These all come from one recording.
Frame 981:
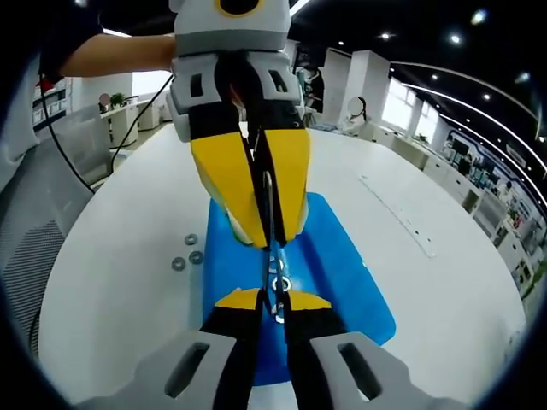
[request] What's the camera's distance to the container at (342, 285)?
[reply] 15 cm
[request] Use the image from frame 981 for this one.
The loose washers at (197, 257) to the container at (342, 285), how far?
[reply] 15 cm
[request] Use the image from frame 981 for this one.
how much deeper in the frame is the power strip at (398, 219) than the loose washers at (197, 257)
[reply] 12 cm
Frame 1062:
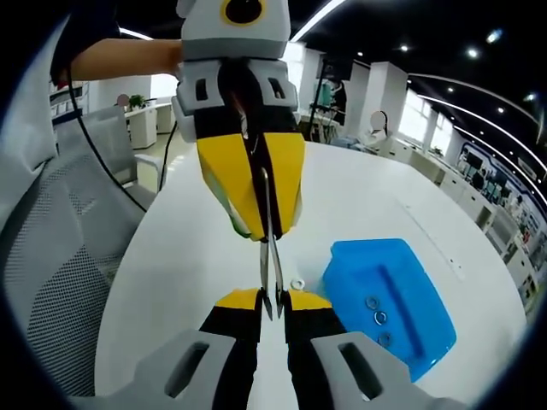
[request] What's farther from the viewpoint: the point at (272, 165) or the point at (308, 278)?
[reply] the point at (308, 278)
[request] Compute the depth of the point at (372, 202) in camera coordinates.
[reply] 39 cm
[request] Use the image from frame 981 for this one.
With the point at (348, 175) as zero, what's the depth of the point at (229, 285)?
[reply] -26 cm
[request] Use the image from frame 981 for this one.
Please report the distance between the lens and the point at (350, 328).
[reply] 12 cm
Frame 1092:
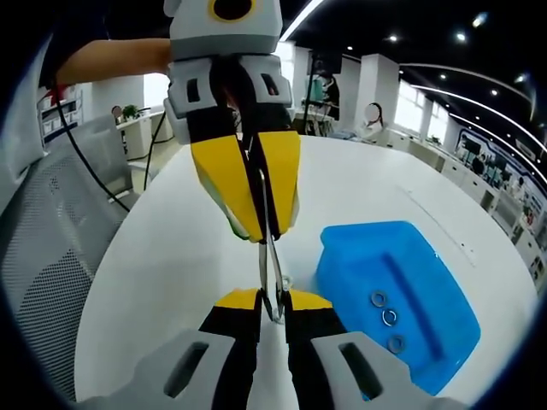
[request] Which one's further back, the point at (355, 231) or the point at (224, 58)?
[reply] the point at (355, 231)
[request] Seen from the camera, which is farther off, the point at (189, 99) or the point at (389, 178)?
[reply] the point at (389, 178)
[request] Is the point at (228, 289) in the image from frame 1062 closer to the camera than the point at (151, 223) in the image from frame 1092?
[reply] yes
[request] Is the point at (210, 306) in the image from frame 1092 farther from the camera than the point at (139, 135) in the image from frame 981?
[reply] no
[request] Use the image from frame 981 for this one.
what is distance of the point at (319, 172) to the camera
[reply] 39 cm
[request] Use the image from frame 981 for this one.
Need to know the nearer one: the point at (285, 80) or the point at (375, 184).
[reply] the point at (285, 80)
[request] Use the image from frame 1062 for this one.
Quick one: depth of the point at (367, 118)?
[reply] 349 cm
